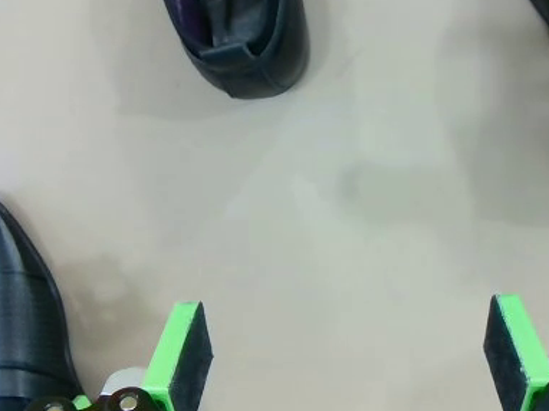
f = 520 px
[request] camera to the spot at (472, 342) longer than camera to the spot at (233, 66)?
[reply] Yep.
[request] Could you estimate how far the spot at (460, 35) is from the camera? A rough figure will do.
[reply] 314 millimetres.
[request] From the camera, how far is the spot at (49, 240)? A rough figure will do.
[reply] 406 millimetres.
